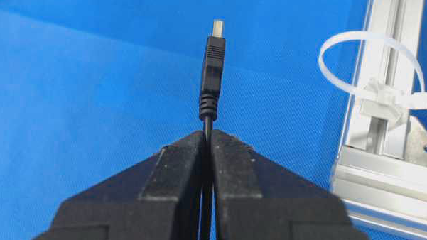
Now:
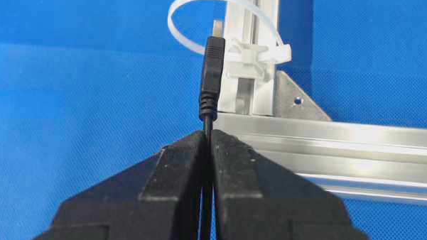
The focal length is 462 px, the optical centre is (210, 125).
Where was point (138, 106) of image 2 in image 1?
[261, 125]
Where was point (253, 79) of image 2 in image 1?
[385, 120]
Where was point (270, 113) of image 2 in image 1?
[400, 156]
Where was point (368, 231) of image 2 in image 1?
out of view
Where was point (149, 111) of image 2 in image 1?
[271, 132]
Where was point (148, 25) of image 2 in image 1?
[277, 48]
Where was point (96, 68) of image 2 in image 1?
[225, 82]
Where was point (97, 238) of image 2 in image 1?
on the gripper
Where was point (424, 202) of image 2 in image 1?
out of view
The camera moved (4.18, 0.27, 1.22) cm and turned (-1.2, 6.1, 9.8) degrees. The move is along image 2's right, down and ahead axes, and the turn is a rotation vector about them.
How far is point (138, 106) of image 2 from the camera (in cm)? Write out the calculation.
Match in image 1: (261, 125)
Lens distortion: small
With the camera's turn undone = (261, 125) rotated by (1.2, -6.1, -9.8) degrees = (210, 111)
Parallax in x = 210 - 138 = 72 px
Pixels from centre = 210 - 210 = 0 px
Depth = (focal length × move right - pixels from centre × move ahead) / parallax = (462 × 4.18 - 0 × 1.22) / 72 = (1931.16 - 0) / 72 = 1931.16 / 72 = 26.8 cm
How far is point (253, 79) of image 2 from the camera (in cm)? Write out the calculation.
Match in image 1: (385, 120)
Lens distortion: small
With the camera's turn undone = (385, 120) rotated by (1.2, -6.1, -9.8) degrees = (327, 86)
Parallax in x = 327 - 253 = 74 px
Pixels from centre = 327 - 210 = 117 px
Depth = (focal length × move right - pixels from centre × move ahead) / parallax = (462 × 4.18 - 117 × 1.22) / 74 = (1931.16 - 142.74) / 74 = 1788.42 / 74 = 24.2 cm
